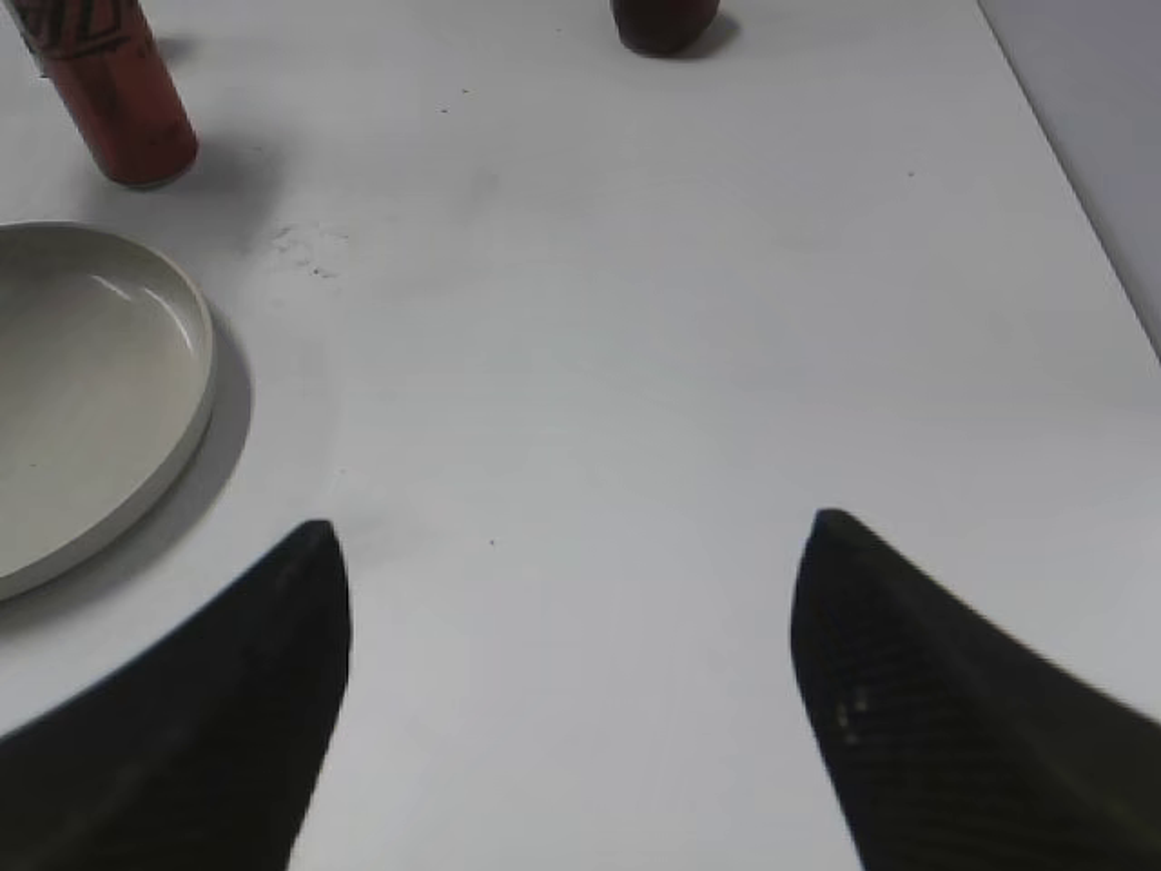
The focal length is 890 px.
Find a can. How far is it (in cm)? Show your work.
Location: (126, 100)
Endpoints: (64, 103), (159, 54)
Apparent size = sqrt((159 - 64)**2 + (103 - 54)**2) = 107 px
Physical size ~ 5.9 cm
Depth = focal length * physical size / apparent size = 890 * 5.9 / 107 = 49.1 cm
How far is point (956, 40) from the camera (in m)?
0.598
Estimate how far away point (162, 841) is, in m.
0.065
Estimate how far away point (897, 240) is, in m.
0.485
